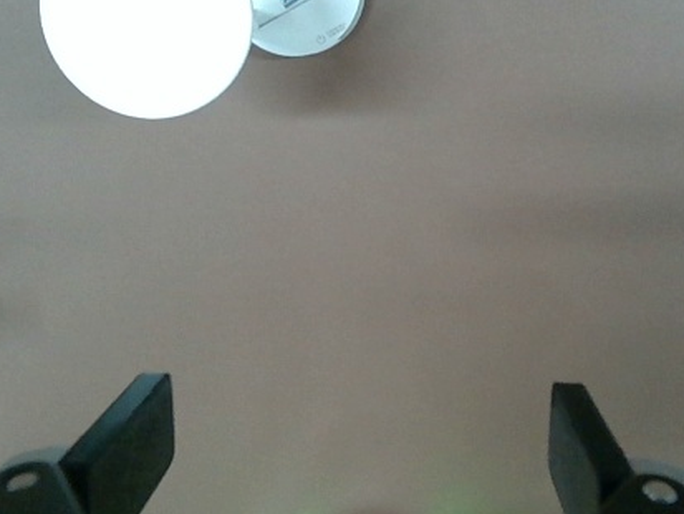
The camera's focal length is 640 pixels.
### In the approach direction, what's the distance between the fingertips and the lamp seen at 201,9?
Around 209 millimeters to go.

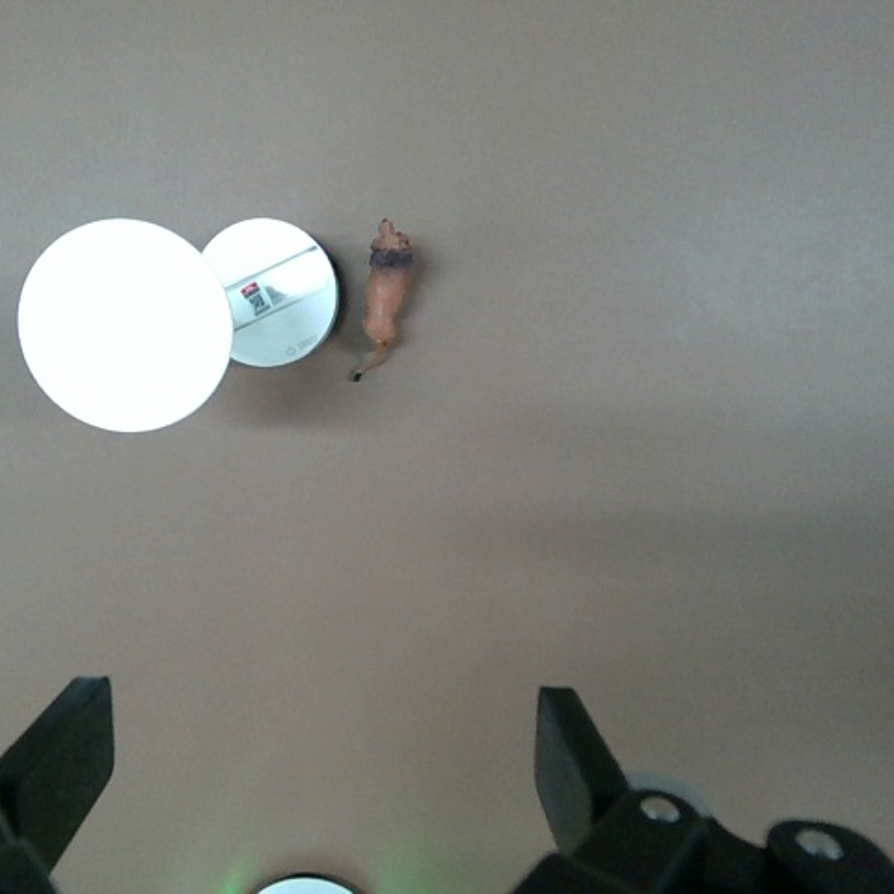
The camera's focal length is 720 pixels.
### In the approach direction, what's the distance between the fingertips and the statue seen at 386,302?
Around 408 millimeters to go.

